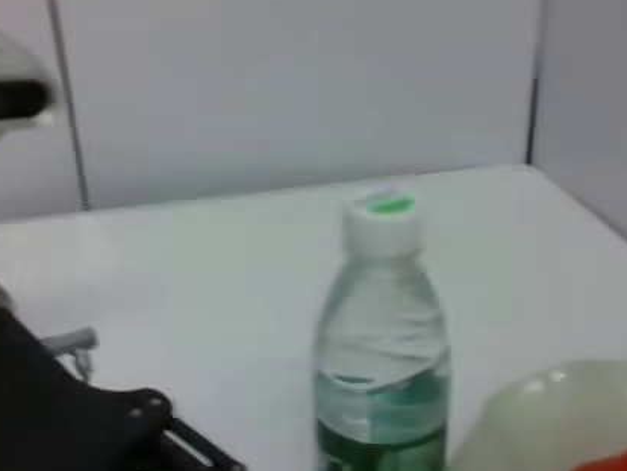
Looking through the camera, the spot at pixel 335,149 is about 81.7 centimeters away.
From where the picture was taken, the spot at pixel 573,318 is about 61.4 centimeters away.
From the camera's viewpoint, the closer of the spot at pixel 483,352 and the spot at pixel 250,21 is the spot at pixel 483,352.
